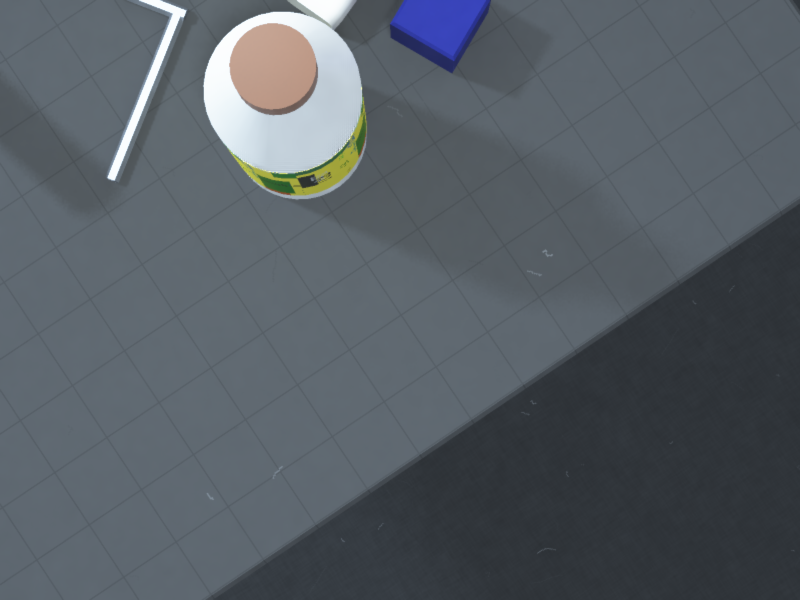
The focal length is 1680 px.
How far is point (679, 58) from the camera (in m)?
0.733
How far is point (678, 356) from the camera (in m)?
1.450
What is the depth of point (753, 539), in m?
1.442
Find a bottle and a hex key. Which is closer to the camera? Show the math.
Bottle: pixel (288, 104), depth ≈ 57.6 cm
Hex key: pixel (149, 82), depth ≈ 72.7 cm
Comparison: 57.6 < 72.7
Closer to the camera: bottle
